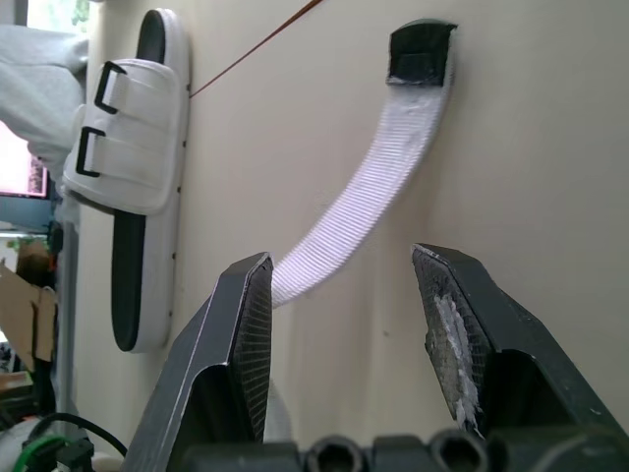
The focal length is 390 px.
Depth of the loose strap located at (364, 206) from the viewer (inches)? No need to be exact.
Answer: approximately 5 in
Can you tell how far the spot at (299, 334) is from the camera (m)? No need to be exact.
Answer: approximately 0.15 m
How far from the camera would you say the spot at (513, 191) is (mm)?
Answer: approximately 91 mm
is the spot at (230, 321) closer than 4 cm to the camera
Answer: nope
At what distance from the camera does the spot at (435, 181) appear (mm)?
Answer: approximately 107 mm
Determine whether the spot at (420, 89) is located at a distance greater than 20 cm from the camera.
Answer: nope
